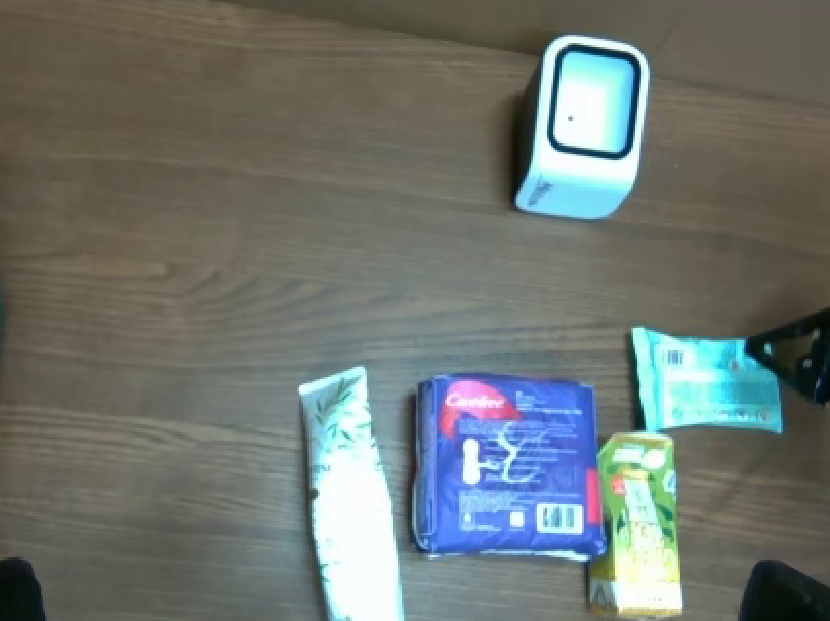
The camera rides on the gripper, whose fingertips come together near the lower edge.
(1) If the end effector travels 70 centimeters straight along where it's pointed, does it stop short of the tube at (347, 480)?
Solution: No
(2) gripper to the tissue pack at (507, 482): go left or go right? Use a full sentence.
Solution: In the photo, the tissue pack at (507, 482) is found to the right of the gripper.
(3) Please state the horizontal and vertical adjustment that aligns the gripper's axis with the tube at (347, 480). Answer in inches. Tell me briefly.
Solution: Go 0.9 inches left and 7.7 inches down.
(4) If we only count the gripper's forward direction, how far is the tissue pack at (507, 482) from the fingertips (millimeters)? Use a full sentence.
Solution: Depth-wise, along the approach, the tissue pack at (507, 482) lies in front of the fingers by 304 millimeters.
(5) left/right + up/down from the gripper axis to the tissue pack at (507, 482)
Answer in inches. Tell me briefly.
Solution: It's 3.4 inches right and 8.0 inches down.
